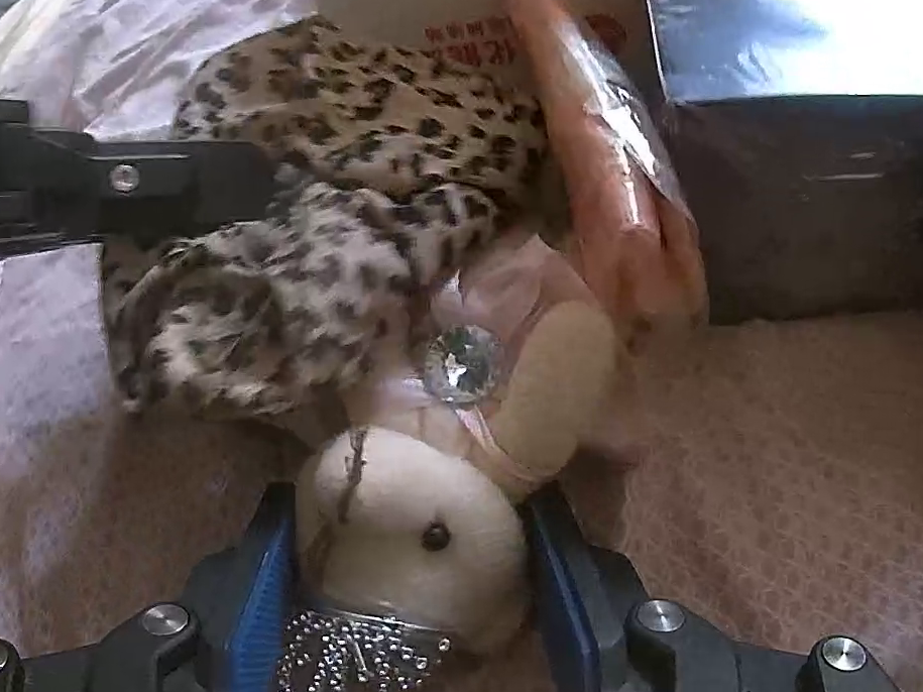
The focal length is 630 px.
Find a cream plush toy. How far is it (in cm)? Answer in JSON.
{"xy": [411, 542], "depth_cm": 10.0}
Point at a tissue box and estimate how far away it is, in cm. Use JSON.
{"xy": [825, 96], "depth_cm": 8.0}
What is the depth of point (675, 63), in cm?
9.5
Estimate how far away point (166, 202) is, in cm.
11.1
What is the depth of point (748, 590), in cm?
9.5
